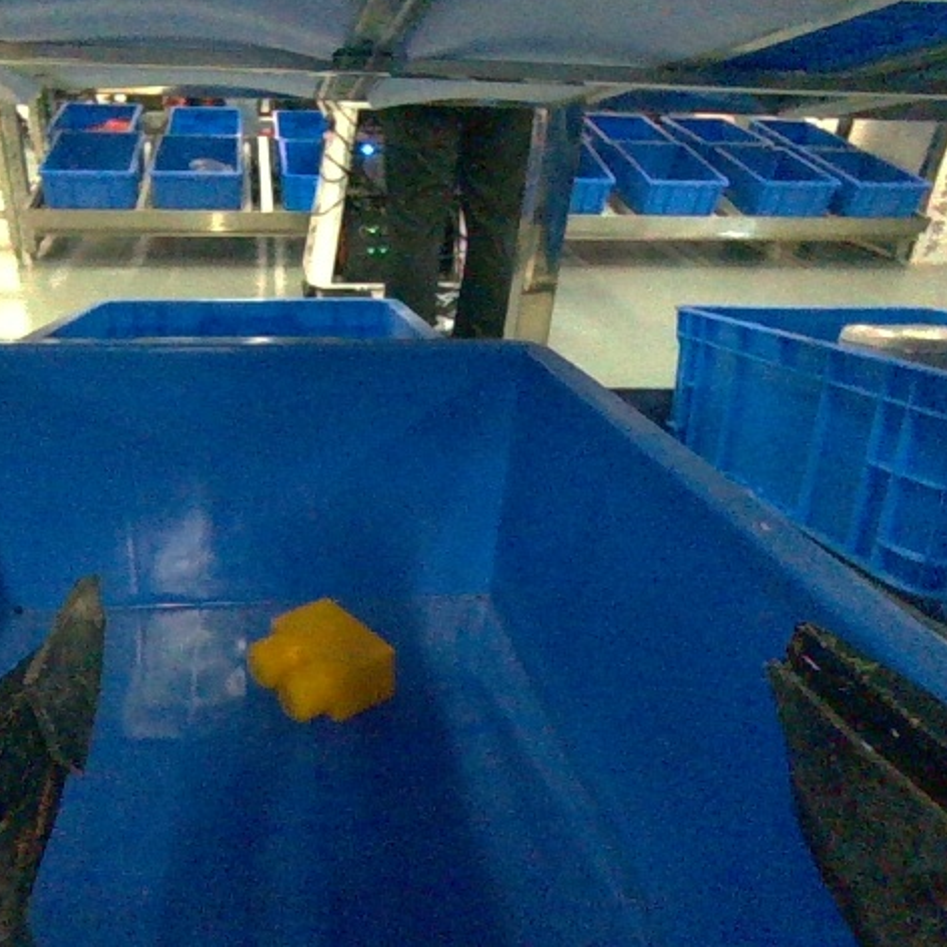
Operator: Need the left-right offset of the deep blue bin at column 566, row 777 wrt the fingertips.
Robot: right 91 millimetres
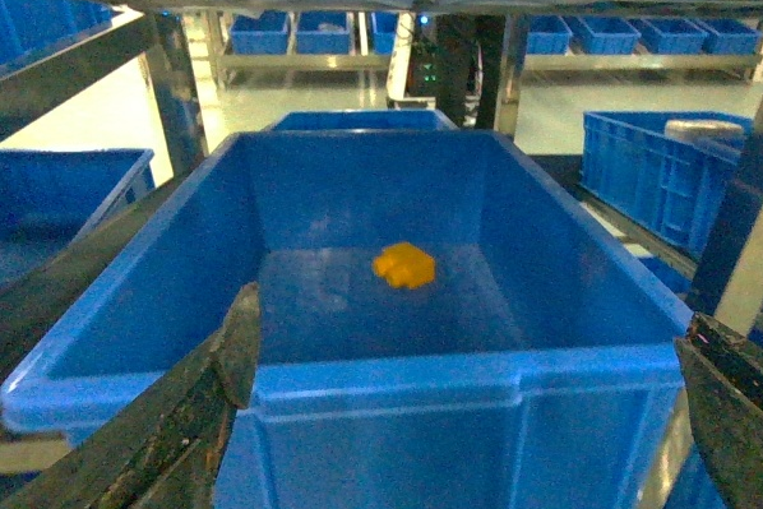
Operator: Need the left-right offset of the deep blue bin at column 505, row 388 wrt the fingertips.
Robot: right 33 millimetres
